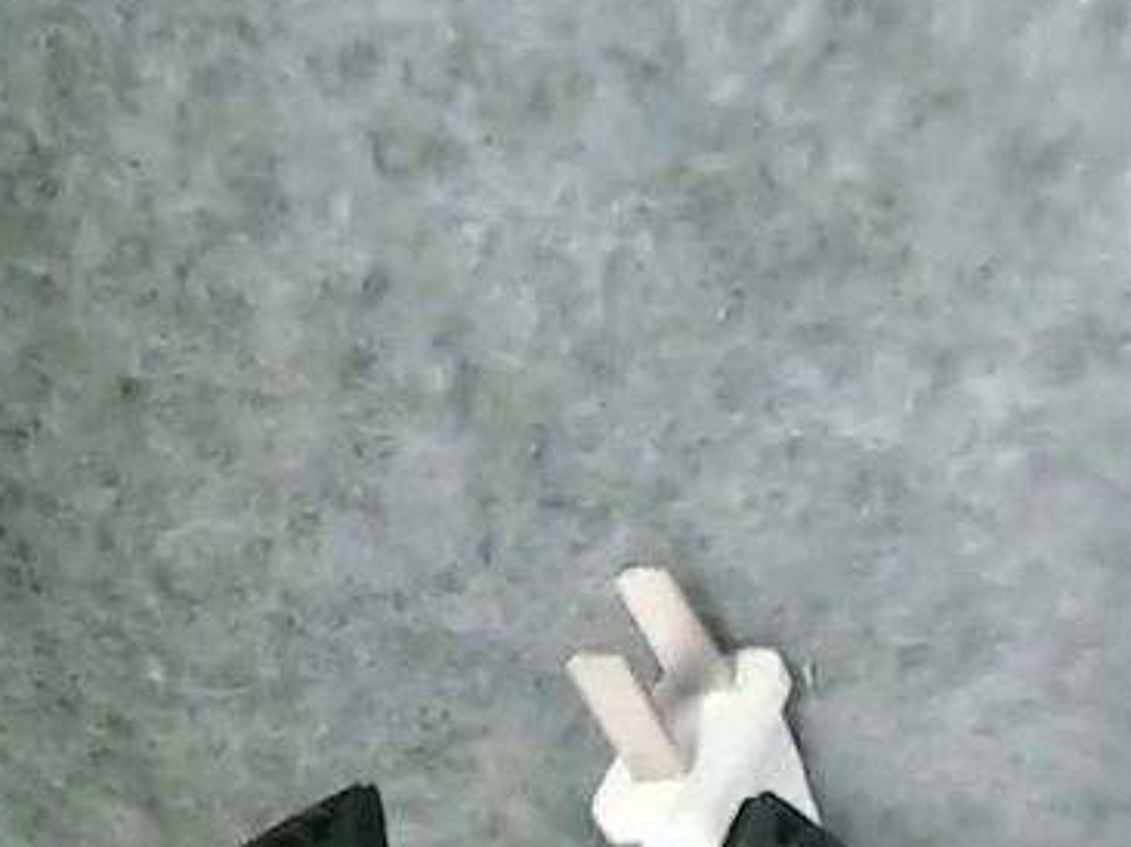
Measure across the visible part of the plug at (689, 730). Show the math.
Actual size ≈ 1.9 cm
Edge pixels: (612, 746), (785, 711)
Apparent size = sqrt((785 - 612)^2 + (746 - 711)^2) = 177 px
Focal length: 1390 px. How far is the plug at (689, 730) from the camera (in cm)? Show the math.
Distance = focal length * actual size / apparent size = 1390 * 1.9 / 177 = 14.9 cm
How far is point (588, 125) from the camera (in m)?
0.13
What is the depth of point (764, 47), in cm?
12.5
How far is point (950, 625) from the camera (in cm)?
14.1
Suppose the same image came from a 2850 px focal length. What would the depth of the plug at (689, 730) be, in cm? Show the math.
Distance = focal length * actual size / apparent size = 2850 * 1.9 / 177 = 30.6 cm
